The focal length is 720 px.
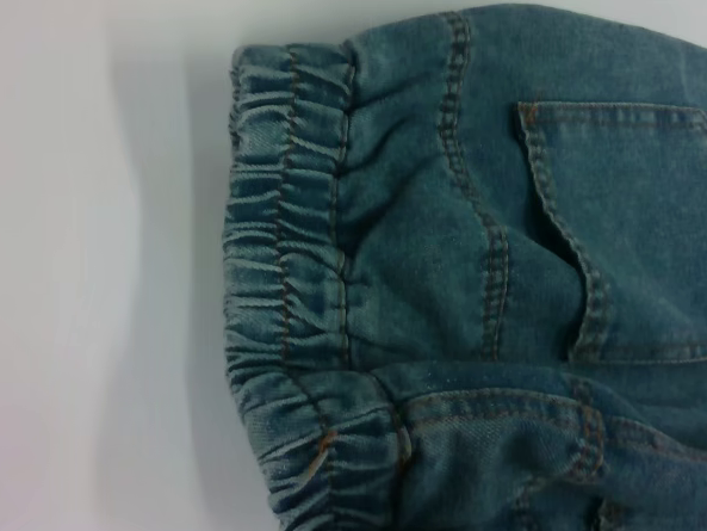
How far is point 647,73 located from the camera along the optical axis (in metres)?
0.334

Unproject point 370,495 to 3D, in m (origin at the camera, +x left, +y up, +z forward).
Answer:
(-0.005, -0.067, 0.211)

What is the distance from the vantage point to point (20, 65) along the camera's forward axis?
0.216 metres

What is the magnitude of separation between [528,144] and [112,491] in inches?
7.88

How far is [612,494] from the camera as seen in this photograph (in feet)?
0.823

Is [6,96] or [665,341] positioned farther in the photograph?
[665,341]

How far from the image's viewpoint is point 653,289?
0.303 metres

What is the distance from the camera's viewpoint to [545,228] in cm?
28.7

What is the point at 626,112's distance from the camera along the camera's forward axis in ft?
1.064

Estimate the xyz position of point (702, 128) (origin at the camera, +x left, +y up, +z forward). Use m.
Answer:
(-0.162, 0.064, 0.345)

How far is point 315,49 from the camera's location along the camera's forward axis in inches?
9.16

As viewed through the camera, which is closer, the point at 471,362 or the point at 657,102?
the point at 471,362

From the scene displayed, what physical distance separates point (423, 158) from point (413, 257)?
0.042m

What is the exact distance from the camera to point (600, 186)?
0.309 meters

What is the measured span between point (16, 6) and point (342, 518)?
0.181 metres

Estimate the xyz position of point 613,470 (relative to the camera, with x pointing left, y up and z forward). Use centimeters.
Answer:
(-8.6, -6.8, 24.5)

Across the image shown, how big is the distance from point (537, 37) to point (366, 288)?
14.2 centimetres

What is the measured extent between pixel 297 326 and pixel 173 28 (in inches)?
4.25

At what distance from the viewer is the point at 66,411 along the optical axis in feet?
0.648

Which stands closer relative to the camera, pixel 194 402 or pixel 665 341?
pixel 194 402

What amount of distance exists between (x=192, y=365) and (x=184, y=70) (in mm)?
97
